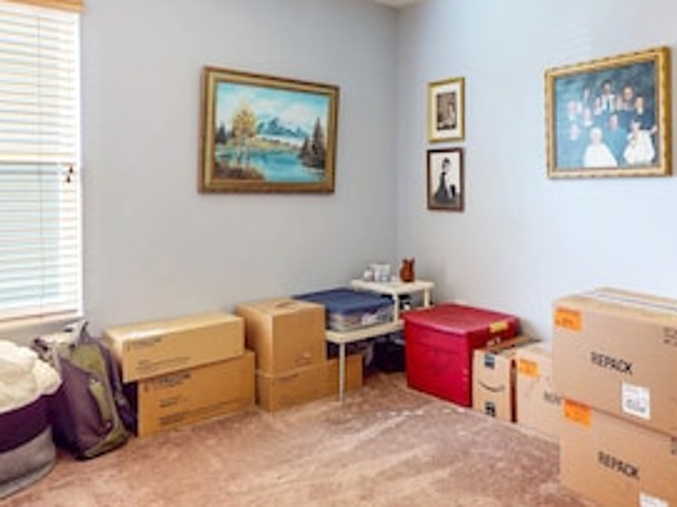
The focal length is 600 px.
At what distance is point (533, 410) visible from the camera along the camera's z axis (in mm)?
3005

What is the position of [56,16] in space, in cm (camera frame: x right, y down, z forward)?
(-135, -121, 329)

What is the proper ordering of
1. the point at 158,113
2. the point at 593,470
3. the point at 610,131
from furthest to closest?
the point at 158,113, the point at 610,131, the point at 593,470

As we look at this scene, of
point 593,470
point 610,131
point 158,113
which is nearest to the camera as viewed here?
point 593,470

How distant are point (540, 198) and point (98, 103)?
245cm

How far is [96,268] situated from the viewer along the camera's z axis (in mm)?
3507

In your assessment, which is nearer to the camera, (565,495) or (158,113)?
(565,495)

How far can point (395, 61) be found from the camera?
4.35m

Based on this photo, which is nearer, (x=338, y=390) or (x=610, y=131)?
(x=610, y=131)

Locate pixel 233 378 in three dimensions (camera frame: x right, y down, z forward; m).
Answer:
(-0.50, 0.65, 3.58)

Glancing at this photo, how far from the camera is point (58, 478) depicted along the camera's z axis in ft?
9.79

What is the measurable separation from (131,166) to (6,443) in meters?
1.41

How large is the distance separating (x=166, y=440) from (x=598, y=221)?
2442 millimetres

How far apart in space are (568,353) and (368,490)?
1.00m

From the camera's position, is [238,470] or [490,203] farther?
[490,203]

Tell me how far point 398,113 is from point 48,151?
2.18 m

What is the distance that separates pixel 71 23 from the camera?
333cm

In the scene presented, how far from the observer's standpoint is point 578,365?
7.58 ft

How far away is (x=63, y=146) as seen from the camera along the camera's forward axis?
11.2 ft

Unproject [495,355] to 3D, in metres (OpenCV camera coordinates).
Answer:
(0.88, 0.55, 3.22)

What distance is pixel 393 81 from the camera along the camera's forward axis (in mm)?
4358

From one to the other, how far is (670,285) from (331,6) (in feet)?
9.22

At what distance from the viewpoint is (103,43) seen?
3398 millimetres
